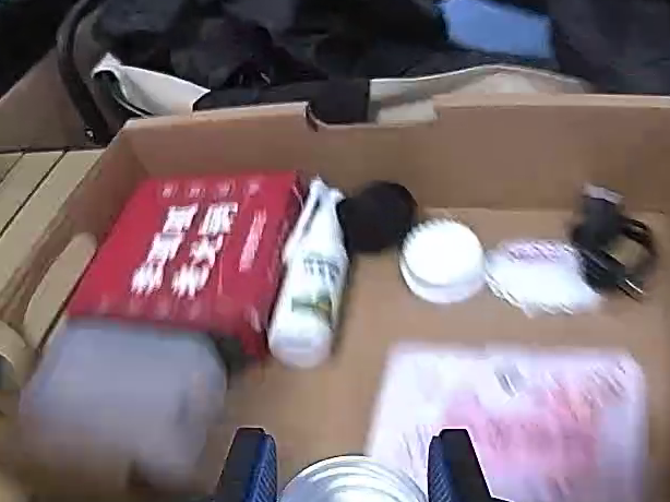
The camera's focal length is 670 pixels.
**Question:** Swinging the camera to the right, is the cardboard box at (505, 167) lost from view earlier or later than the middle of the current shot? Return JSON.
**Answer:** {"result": "later"}

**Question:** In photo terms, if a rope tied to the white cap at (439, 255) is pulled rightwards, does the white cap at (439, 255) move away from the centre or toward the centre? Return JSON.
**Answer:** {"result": "away from the centre"}

